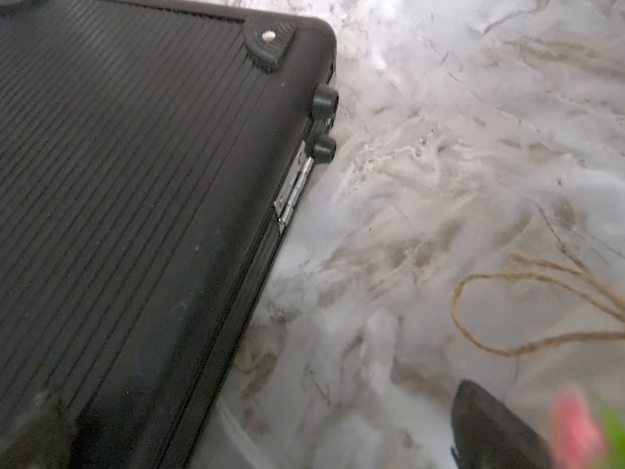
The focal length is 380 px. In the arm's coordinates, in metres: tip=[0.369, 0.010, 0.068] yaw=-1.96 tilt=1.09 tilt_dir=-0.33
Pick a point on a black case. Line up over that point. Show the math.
Black case: pixel (28, 231)
Spot straight below the gripper: (278, 426)
Offset right in the picture ≈ -0.081 m
Offset up in the picture ≈ 0.051 m
Picture right, in the arm's axes = (cos(yaw), sin(yaw)) = (cos(-1.96), sin(-1.96)) = (-0.379, -0.925)
Picture up, in the arm's axes = (-sin(yaw), cos(yaw)) = (0.925, -0.379)
Move = offset right × picture right + offset up × picture up = -0.081 × (-0.379, -0.925) + 0.051 × (0.925, -0.379) = (0.078, 0.056) m
New position = tip + move = (0.369, 0.010) + (0.078, 0.056) = (0.447, 0.066) m
Length of the move = √(0.078² + 0.056²) = 0.096 m
Lined up before the move (within 0.02 m)? 0.096 ≥ 0.02, so no
